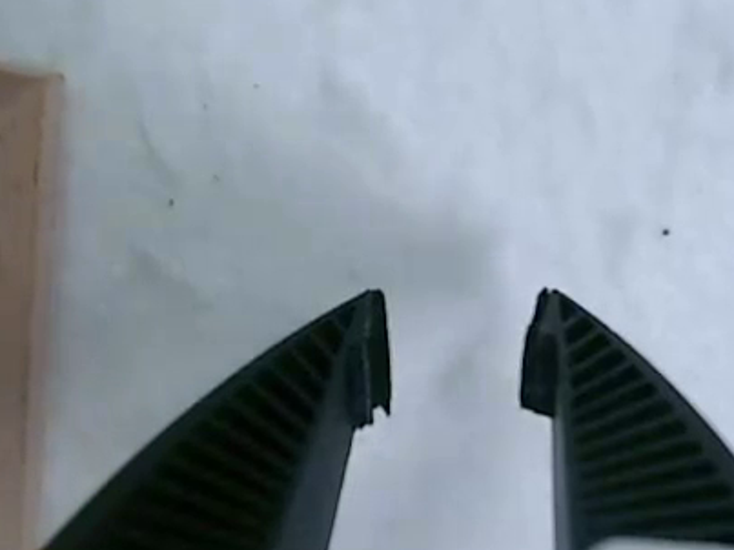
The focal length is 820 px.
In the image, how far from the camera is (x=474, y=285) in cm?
13.6

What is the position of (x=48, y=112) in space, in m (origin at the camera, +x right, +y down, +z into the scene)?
(-0.050, -0.026, 0.132)

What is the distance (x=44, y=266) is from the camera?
0.140 metres

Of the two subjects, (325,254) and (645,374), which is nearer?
(645,374)

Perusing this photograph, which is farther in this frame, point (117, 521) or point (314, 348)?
point (314, 348)

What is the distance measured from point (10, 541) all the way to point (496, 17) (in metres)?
0.122

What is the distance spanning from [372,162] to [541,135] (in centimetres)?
2.7

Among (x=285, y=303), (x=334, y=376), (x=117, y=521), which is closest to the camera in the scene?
(x=117, y=521)

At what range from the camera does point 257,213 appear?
13.6 centimetres

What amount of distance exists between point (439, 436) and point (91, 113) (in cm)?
7.8

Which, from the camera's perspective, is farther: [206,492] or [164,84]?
[164,84]

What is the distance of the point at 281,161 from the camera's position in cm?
13.3

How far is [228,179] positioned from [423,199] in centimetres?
3.2

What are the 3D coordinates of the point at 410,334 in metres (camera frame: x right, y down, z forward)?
(0.007, 0.010, 0.139)

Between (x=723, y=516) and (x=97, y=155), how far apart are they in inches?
4.11

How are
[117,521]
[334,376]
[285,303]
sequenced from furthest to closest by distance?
[285,303], [334,376], [117,521]

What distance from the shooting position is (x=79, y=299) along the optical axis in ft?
0.467

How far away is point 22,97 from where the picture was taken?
0.129 metres

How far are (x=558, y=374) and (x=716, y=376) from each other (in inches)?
1.63

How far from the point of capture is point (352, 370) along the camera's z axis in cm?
11.7

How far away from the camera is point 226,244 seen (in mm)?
138

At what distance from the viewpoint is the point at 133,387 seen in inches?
5.77

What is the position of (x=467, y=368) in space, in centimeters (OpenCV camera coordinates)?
(1.7, 1.6, 14.0)
